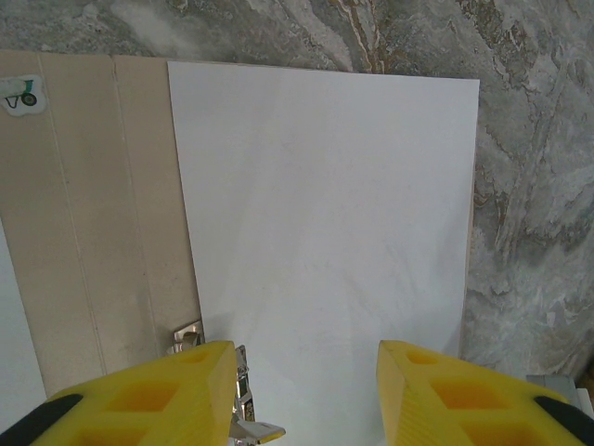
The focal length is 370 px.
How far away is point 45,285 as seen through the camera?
12.4 cm

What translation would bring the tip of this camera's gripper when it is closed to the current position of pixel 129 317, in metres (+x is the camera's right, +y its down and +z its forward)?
(-0.069, 0.002, 0.050)

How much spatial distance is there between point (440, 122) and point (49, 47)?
0.209 metres

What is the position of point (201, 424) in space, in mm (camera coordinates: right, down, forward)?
(-18, 37, 66)

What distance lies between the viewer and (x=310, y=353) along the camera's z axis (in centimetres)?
20.5

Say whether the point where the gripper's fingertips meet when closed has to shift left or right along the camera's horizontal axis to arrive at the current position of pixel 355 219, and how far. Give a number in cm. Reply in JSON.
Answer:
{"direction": "right", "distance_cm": 2.9}

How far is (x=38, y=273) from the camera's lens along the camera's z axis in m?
0.122

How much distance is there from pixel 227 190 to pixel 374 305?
0.412 feet

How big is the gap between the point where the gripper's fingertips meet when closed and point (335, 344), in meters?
0.130

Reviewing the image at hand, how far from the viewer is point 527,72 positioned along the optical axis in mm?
295

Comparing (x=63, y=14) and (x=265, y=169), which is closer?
(x=63, y=14)

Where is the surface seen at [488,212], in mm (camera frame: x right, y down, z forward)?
(154, -9, 298)

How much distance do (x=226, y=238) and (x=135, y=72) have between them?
0.073 meters

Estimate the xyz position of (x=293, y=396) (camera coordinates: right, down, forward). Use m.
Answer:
(-0.004, 0.097, 0.203)

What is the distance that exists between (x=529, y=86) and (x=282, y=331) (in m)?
0.285

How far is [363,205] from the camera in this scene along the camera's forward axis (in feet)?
0.683

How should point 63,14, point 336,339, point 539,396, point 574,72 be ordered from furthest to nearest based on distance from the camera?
point 574,72 > point 336,339 > point 63,14 > point 539,396

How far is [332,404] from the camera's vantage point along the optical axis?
225 millimetres

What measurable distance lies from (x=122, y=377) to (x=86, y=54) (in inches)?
4.18

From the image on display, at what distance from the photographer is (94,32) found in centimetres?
12.0

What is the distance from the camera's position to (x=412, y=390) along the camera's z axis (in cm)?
6.5

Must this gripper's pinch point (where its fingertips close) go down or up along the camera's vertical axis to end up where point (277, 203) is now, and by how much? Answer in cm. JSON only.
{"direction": "up", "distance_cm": 4.5}

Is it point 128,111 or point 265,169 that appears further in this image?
point 265,169

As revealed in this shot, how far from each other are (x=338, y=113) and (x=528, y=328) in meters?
0.362

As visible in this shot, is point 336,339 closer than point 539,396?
No

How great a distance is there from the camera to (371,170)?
20.7cm

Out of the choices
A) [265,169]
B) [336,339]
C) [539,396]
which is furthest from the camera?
[336,339]
